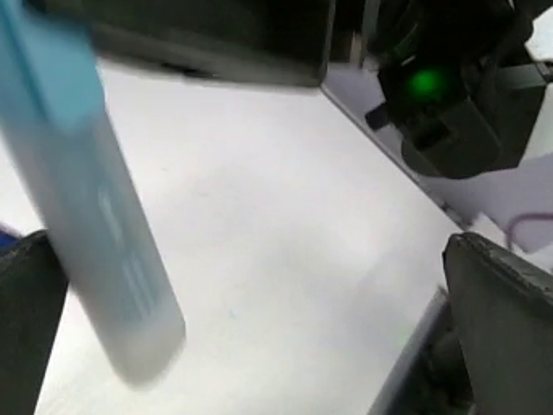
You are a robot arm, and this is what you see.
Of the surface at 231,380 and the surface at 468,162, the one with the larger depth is the surface at 231,380.
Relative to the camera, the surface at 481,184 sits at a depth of 83.3 centimeters.
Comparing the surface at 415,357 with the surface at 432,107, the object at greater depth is the surface at 415,357.
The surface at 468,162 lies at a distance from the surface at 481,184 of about 57.6 centimeters.
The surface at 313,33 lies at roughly 16.2 centimeters from the camera.
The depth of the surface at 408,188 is 80.5 centimeters.
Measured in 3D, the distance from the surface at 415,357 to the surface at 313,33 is 51.1 centimeters.
